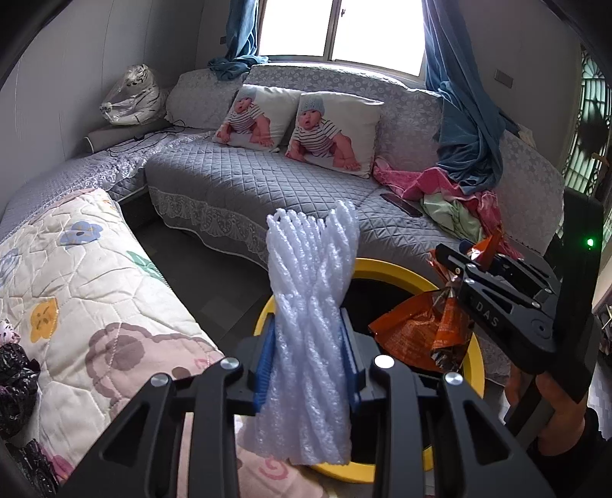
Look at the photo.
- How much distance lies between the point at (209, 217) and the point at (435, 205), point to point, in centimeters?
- 74.7 centimeters
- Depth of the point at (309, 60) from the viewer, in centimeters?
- 124.4 centimeters
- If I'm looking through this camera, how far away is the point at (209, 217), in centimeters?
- 74.3 centimeters
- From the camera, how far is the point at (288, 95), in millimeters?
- 941 millimeters
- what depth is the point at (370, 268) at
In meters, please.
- 0.308 meters
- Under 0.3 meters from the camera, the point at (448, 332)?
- yes
